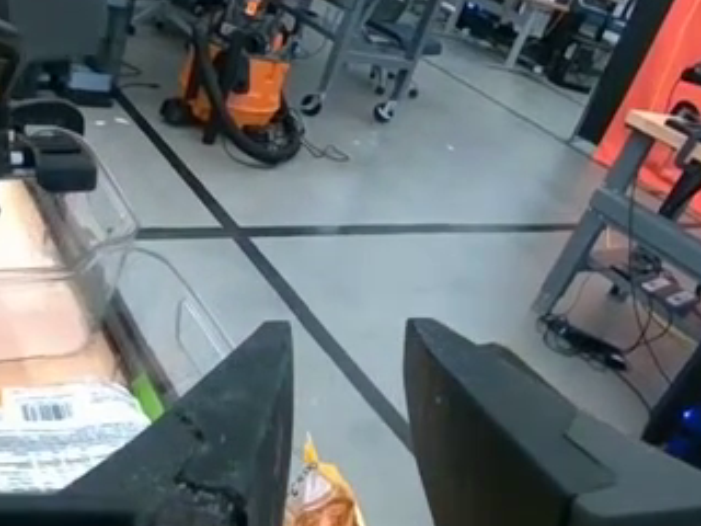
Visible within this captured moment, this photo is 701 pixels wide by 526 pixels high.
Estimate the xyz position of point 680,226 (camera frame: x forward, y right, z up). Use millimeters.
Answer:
(2524, 1114, 127)

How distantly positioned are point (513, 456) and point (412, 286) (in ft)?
8.46

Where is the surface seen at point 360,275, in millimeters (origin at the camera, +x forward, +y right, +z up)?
(2564, 25, -41)

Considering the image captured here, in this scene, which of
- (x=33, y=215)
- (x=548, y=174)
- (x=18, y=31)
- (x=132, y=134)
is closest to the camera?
(x=18, y=31)

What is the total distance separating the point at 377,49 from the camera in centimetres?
423.6

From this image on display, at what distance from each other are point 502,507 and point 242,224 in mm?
2532

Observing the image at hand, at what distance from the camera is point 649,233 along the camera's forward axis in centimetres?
251.2

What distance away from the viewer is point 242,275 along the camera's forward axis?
7.488ft

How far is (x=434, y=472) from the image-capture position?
93mm

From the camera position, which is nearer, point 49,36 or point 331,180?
point 49,36

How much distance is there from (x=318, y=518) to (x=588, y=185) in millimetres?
4558

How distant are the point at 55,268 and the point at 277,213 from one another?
7.208 ft

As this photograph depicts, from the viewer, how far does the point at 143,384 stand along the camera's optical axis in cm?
46.6

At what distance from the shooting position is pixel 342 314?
2311 millimetres

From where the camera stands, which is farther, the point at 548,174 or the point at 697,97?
the point at 548,174

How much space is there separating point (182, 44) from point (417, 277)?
2.32 meters

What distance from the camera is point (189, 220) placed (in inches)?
96.88

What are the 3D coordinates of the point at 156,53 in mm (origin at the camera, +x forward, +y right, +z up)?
(3862, -1109, 1190)

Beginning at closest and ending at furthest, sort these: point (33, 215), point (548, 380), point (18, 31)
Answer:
point (18, 31), point (33, 215), point (548, 380)

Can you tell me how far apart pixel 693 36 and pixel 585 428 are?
4.59 meters

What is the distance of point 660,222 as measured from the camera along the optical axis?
97.99 inches

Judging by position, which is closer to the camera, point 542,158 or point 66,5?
point 66,5

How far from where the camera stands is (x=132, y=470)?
6.0 cm
